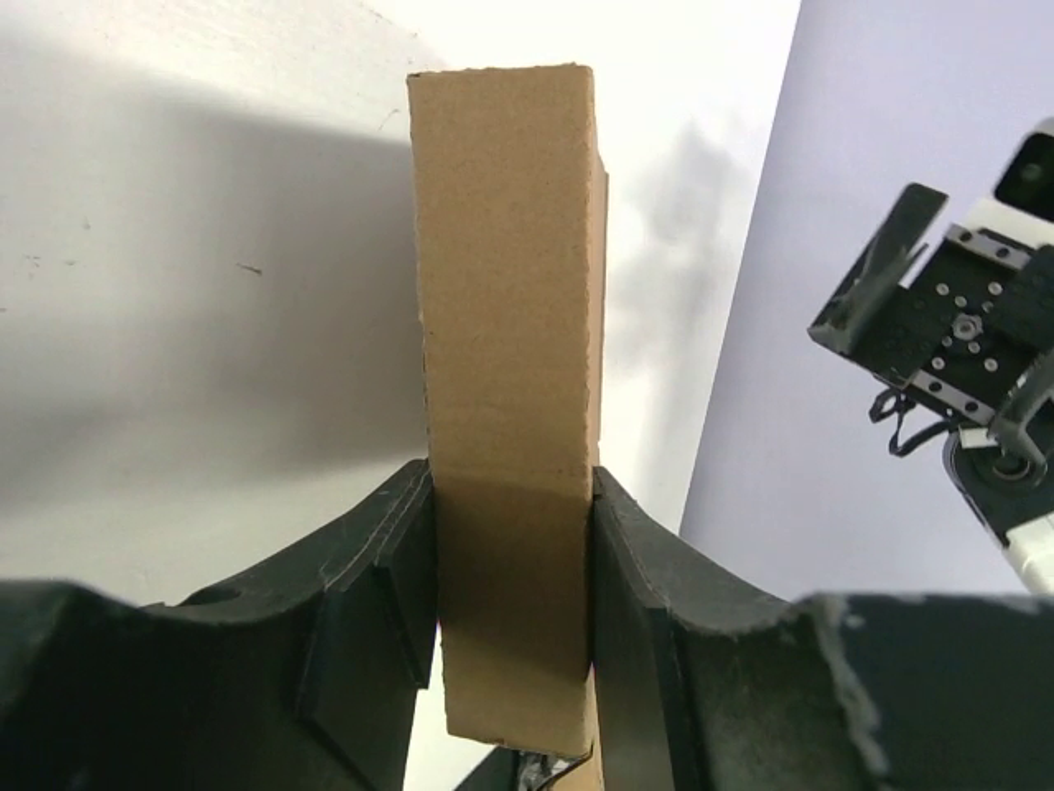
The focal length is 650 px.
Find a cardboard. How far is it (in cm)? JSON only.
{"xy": [511, 180], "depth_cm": 10.6}
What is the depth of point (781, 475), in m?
0.728
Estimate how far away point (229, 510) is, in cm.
19.6
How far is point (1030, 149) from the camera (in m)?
0.334
